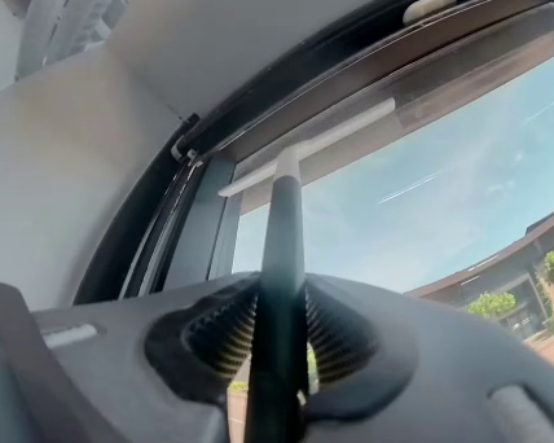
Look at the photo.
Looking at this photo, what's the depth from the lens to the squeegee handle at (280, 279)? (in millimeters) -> 111 mm.
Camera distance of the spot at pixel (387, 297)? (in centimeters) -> 8 cm.
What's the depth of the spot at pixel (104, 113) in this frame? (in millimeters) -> 227 mm.
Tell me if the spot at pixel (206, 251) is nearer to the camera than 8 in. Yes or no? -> No.
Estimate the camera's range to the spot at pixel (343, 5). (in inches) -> 7 in.
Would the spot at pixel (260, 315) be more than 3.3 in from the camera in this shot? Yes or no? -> Yes.
